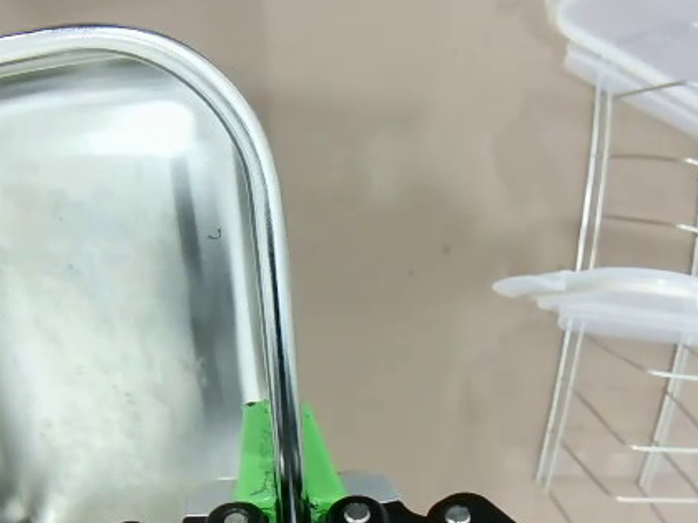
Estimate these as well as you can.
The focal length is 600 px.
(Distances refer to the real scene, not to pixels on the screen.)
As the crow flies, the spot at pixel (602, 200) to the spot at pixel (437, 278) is 4.8 inches.
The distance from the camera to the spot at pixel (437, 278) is 14.9 inches.
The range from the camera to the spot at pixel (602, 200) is 14.7 inches.
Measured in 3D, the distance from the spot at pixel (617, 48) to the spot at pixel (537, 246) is 5.3 inches.
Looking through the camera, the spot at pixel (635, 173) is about 14.6 inches away.
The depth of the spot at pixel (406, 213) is 14.6 inches.
